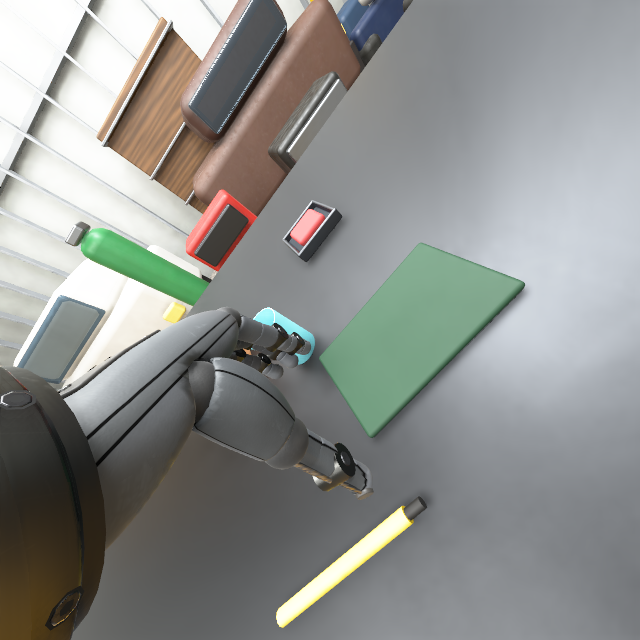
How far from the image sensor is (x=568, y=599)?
14.9 centimetres

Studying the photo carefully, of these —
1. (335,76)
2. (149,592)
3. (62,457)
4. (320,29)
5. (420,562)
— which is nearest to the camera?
(62,457)

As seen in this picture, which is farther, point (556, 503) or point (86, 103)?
point (86, 103)

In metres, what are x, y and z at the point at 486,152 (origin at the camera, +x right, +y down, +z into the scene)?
(0.225, -0.227, 0.329)

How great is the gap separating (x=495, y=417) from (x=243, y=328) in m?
0.222

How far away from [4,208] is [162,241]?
5.061ft

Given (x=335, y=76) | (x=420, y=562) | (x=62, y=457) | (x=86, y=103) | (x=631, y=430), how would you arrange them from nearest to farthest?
(x=62, y=457) < (x=631, y=430) < (x=420, y=562) < (x=335, y=76) < (x=86, y=103)

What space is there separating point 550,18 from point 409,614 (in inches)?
29.04

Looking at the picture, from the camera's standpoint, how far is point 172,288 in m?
2.025

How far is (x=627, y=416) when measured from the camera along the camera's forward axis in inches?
6.40

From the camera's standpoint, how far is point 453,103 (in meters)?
0.418

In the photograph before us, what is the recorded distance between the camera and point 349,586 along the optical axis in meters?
0.227

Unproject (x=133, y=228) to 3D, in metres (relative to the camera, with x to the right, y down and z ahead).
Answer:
(-2.606, -1.279, 3.397)

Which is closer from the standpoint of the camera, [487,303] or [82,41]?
[487,303]

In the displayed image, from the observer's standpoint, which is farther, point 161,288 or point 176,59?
point 176,59

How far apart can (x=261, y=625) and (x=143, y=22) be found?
4.499m

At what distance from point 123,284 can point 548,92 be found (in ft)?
12.262

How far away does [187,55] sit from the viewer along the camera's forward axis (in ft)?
8.057

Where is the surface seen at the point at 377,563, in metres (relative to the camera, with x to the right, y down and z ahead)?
(0.052, 0.221, 0.220)

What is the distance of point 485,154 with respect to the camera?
0.329m

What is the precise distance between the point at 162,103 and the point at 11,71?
1.284m

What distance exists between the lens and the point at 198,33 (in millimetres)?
2730

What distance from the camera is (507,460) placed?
19.2 cm
